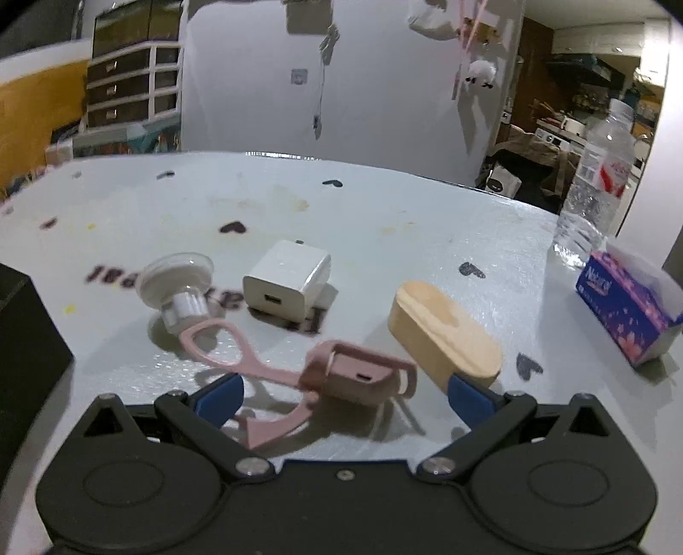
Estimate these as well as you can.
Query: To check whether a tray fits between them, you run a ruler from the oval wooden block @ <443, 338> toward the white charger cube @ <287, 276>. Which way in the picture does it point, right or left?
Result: left
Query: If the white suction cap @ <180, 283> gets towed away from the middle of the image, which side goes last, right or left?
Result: right
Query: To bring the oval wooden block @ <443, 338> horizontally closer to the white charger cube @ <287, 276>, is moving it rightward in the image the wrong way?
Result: yes
